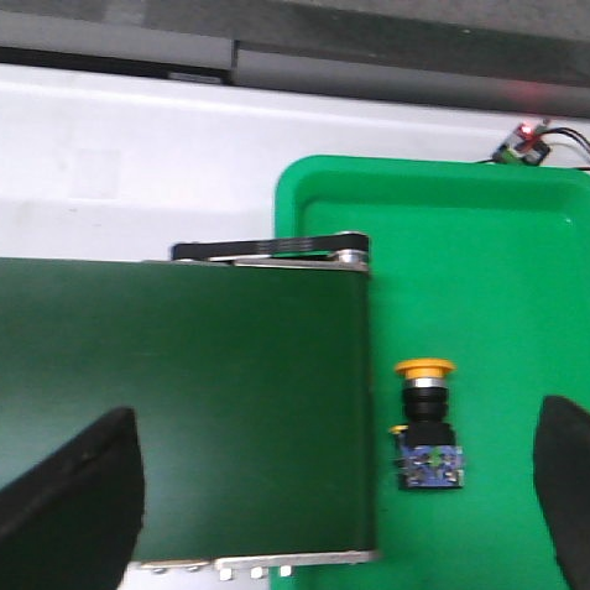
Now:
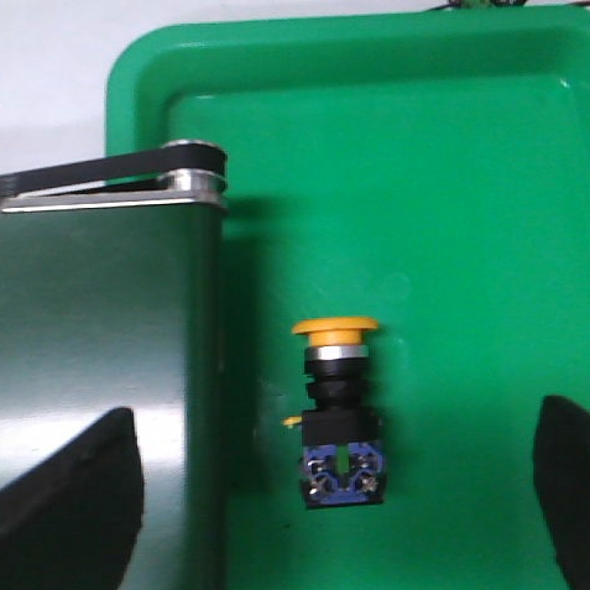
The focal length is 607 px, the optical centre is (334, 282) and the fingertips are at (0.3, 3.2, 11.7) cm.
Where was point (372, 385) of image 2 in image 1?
[449, 409]
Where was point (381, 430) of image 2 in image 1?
[457, 440]
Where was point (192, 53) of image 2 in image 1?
[330, 174]
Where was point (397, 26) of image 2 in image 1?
[460, 171]
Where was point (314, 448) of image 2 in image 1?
[413, 448]
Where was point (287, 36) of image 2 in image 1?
[389, 170]
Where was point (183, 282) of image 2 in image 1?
[348, 322]
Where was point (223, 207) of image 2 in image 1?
[369, 276]
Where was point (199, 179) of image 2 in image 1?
[357, 257]
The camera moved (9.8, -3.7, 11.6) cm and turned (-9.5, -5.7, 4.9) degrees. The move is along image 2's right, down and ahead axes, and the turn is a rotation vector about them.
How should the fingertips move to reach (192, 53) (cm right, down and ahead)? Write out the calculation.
Same point in image 1: (330, 174)
Lens distortion: small
With the camera's turn undone = (330, 174) rotated by (9.5, 5.7, -4.9) degrees = (378, 64)
Parallax in x = 378 - 192 = 186 px
Pixels from centre = 378 - 334 = 44 px
Depth = (focal length * move right - pixels from centre * move ahead) / parallax = (607 * 9.8 - 44 * 11.6) / 186 = (5948.6 - 510.4) / 186 = 5438.2 / 186 = 29.2 cm
Right of the camera = (x - centre x) * depth / focal length = (192 - 334) * 29.2 / 607 = -6.8 cm
Down from the camera = (y - centre y) * depth / focal length = (53 - 282) * 29.2 / 607 = -11.0 cm
Offset = (right, down, depth) - fingertips = (-6.8, -11.0, 29.2) - (0.3, 3.2, 11.7) = (-7.1, -14.2, 17.5) cm
Is that point where the fingertips would close? no
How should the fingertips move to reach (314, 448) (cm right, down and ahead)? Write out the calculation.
Same point in image 1: (413, 448)
Lens distortion: small
With the camera's turn undone = (413, 448) rotated by (9.5, 5.7, -4.9) degrees = (482, 336)
Parallax in x = 482 - 314 = 168 px
Pixels from centre = 482 - 334 = 148 px
Depth = (focal length * move right - pixels from centre * move ahead) / parallax = (607 * 9.8 - 148 * 11.6) / 168 = (5948.6 - 1716.8) / 168 = 4231.8 / 168 = 25.2 cm
Right of the camera = (x - centre x) * depth / focal length = (314 - 334) * 25.2 / 607 = -0.8 cm
Down from the camera = (y - centre y) * depth / focal length = (448 - 282) * 25.2 / 607 = 6.9 cm
Offset = (right, down, depth) - fingertips = (-0.8, 6.9, 25.2) - (0.3, 3.2, 11.7) = (-1.1, 3.7, 13.5) cm
Is that point where the fingertips would close? no
